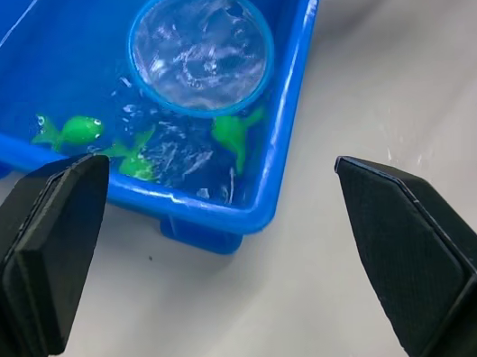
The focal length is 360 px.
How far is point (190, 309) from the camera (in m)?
0.182
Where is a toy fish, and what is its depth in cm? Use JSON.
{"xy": [135, 165], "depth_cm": 19.6}
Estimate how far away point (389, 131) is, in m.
0.238
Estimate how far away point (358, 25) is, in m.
0.277
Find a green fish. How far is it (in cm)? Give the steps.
Location: (81, 131)
Endpoints: (40, 132), (101, 134)
Apparent span = sqrt((101 - 40)^2 + (134 - 132)^2) = 61 px
Actual span: about 3.6 cm
Depth = focal length * actual span / apparent span = 360 * 3.6 / 61 = 21.2 cm
